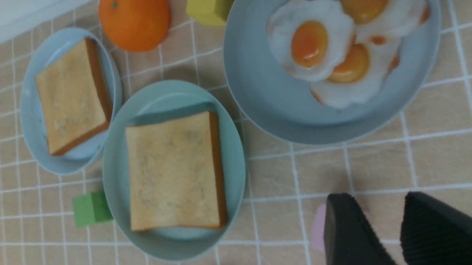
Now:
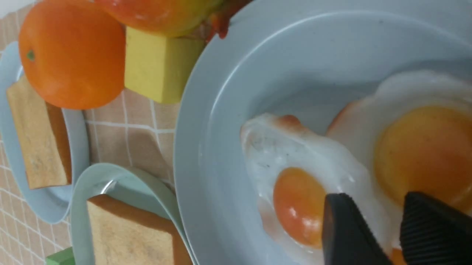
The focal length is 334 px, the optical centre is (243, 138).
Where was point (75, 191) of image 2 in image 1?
[112, 125]
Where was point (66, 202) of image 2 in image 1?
[88, 157]
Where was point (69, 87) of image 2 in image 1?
[138, 24]
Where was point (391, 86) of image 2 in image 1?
out of view
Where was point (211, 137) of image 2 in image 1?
[234, 45]
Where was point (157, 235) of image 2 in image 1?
[196, 118]
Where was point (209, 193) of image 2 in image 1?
[234, 79]
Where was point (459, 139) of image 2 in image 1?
out of view
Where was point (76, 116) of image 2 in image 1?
[115, 73]
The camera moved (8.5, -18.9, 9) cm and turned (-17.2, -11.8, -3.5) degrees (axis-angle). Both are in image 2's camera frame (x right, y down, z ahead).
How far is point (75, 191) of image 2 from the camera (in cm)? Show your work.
Same point in image 1: (112, 125)
Lens distortion: small
Without the rotation = (112, 125) rotated by (17.2, 11.8, 3.5) degrees = (186, 18)
Parallax in y = 18 − 191 = -173 px
Pixels from centre = 18 − 138 = -120 px
Depth = (focal length × move down − pixels from centre × move ahead) / parallax = (334 × (-18.9) − (-120) × 9) / (-173) = (-6312.6 − (-1080)) / (-173) = -5232.6 / (-173) = 30.2 cm
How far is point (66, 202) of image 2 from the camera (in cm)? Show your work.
Same point in image 1: (88, 157)
Lens distortion: small
Without the rotation = (88, 157) rotated by (17.2, 11.8, 3.5) degrees = (164, 50)
Parallax in y = 50 − 202 = -152 px
Pixels from centre = 50 − 138 = -88 px
Depth = (focal length × move down − pixels from centre × move ahead) / parallax = (334 × (-18.9) − (-88) × 9) / (-152) = (-6312.6 − (-792)) / (-152) = -5520.6 / (-152) = 36.3 cm
